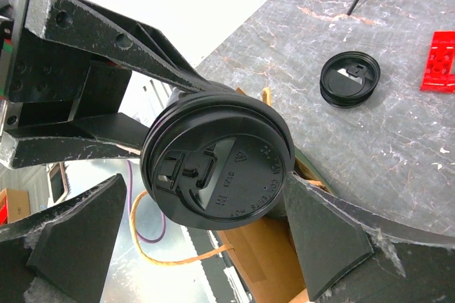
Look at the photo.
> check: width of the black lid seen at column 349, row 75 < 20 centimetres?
yep
